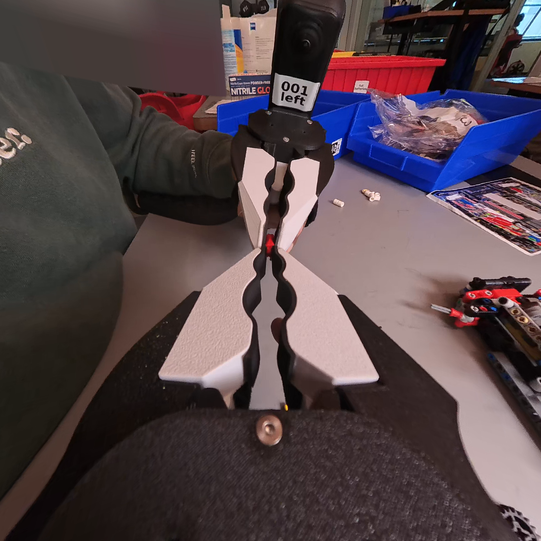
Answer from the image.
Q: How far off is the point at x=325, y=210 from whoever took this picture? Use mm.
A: Approximately 356 millimeters
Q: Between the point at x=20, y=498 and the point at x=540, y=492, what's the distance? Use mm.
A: Approximately 306 millimeters
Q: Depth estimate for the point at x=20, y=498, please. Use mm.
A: Approximately 135 millimeters
